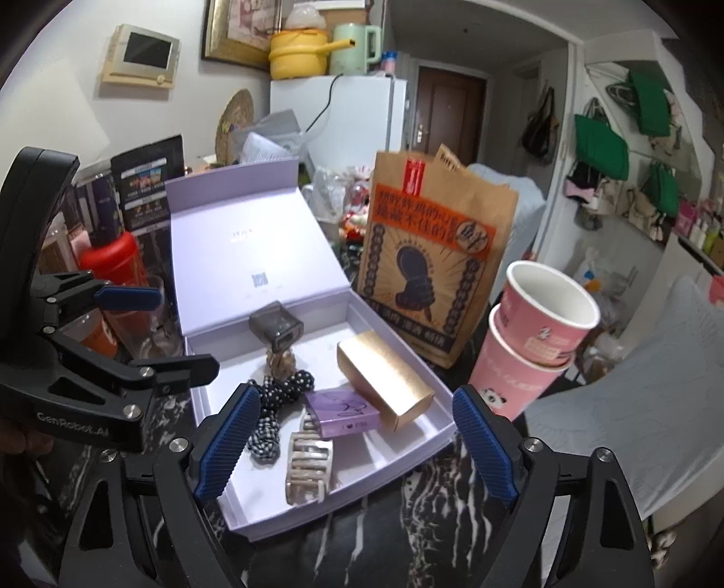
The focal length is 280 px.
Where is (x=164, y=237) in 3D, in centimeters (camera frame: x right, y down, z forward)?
(-31.5, -11.7, 36.7)

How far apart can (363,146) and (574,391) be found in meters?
1.054

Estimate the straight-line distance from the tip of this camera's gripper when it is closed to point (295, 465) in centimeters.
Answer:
10.3

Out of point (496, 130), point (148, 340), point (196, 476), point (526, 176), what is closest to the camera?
point (196, 476)

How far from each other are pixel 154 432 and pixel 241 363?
5.66 inches

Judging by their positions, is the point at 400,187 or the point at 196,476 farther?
the point at 400,187

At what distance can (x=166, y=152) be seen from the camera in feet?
1.021

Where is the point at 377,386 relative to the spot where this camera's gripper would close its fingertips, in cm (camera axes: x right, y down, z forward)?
(1.7, 3.3, 11.4)

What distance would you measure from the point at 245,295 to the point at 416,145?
12.340 ft

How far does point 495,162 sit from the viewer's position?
102.40 inches

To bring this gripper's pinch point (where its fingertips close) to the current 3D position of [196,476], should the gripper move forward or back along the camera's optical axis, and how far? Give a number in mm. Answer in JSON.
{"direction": "back", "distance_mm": 68}

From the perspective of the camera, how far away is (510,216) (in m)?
0.220

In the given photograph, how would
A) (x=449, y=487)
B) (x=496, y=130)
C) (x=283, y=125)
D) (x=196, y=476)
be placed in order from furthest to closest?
(x=496, y=130) → (x=283, y=125) → (x=449, y=487) → (x=196, y=476)

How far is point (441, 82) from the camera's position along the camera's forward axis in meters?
2.614

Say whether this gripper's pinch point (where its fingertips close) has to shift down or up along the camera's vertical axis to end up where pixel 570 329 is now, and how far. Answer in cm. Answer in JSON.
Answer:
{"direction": "up", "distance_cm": 2.2}

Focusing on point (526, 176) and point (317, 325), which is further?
point (526, 176)

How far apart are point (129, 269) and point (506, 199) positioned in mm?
458

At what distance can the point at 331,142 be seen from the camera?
0.897 meters

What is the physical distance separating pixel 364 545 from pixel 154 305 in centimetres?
26.5

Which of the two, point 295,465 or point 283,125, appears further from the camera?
point 283,125

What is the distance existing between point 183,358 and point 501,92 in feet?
12.236

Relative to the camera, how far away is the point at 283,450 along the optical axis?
243 millimetres

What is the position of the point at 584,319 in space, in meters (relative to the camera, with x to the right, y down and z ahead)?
(0.183, 0.009, 0.169)

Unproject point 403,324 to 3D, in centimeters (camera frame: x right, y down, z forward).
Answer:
(6.0, 2.0, 35.0)

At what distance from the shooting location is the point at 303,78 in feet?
2.444

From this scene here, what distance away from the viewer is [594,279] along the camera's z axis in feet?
4.400

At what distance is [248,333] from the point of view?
324 mm
